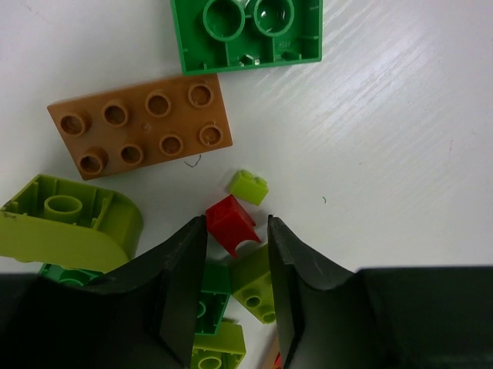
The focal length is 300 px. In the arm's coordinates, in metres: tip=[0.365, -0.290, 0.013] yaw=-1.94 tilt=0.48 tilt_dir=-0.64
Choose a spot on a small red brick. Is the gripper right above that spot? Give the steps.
Small red brick: pixel (229, 223)
Going straight down, the gripper lands at: (235, 222)
Gap right in the image ≈ -0.004 m
Gap up in the image ≈ 0.004 m
Image right, in the arm's axes = (cos(yaw), sin(yaw)) = (cos(-1.94), sin(-1.94)) = (-0.361, -0.933)
Image up, in the arm's axes = (-sin(yaw), cos(yaw)) = (0.933, -0.361)
Move = gap right * image right + gap up * image up = -0.004 * (-0.361, -0.933) + 0.004 * (0.933, -0.361) = (0.005, 0.002) m
Goal = tip + move = (0.365, -0.290) + (0.005, 0.002) = (0.370, -0.288) m
Length of the move = sqrt(0.005^2 + 0.002^2) = 0.005 m
Lined up (within 0.02 m)? 0.005 < 0.02, so yes
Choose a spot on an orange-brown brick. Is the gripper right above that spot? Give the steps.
Orange-brown brick: pixel (139, 137)
Going straight down, the gripper lands at: (235, 222)
Gap right in the image ≈ -0.037 m
Gap up in the image ≈ 0.047 m
Image right, in the arm's axes = (cos(yaw), sin(yaw)) = (cos(-1.94), sin(-1.94)) = (-0.361, -0.933)
Image up, in the arm's axes = (-sin(yaw), cos(yaw)) = (0.933, -0.361)
Move = gap right * image right + gap up * image up = -0.037 * (-0.361, -0.933) + 0.047 * (0.933, -0.361) = (0.057, 0.018) m
Goal = tip + move = (0.365, -0.290) + (0.057, 0.018) = (0.422, -0.272) m
Length of the move = sqrt(0.057^2 + 0.018^2) = 0.060 m
Lined up (within 0.02 m)? 0.060 >= 0.02, so no
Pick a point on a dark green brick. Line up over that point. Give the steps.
Dark green brick: pixel (246, 31)
Going straight down, the gripper lands at: (235, 222)
Gap right in the image ≈ 0.004 m
Gap up in the image ≈ 0.083 m
Image right, in the arm's axes = (cos(yaw), sin(yaw)) = (cos(-1.94), sin(-1.94)) = (-0.361, -0.933)
Image up, in the arm's axes = (-sin(yaw), cos(yaw)) = (0.933, -0.361)
Move = gap right * image right + gap up * image up = 0.004 * (-0.361, -0.933) + 0.083 * (0.933, -0.361) = (0.076, -0.034) m
Goal = tip + move = (0.365, -0.290) + (0.076, -0.034) = (0.441, -0.324) m
Length of the move = sqrt(0.076^2 + (-0.034)^2) = 0.083 m
Lined up to begin with (within 0.02 m)? 0.083 >= 0.02, so no
